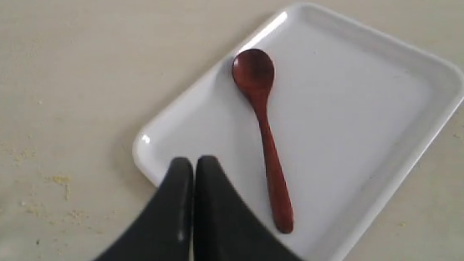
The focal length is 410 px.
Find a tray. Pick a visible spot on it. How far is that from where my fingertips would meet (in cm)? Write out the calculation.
Where the fingertips would meet: pixel (194, 185), depth ≈ 12.0 cm
Tray: pixel (360, 101), depth ≈ 38.7 cm
Forward = object depth - fingertip depth = 38.7 - 12.0 = 26.7 cm
Right of the fingertips ≈ 15.4 cm
Down from the fingertips ≈ -0.8 cm
Total distance = sqrt(forward^2 + right^2 + down^2) = sqrt(26.7^2 + 15.4^2 + (-0.8)^2) = 30.8 cm
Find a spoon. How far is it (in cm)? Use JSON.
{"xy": [252, 68], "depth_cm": 41.6}
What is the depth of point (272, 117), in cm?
39.0
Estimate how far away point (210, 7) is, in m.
0.517
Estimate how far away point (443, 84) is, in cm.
38.0
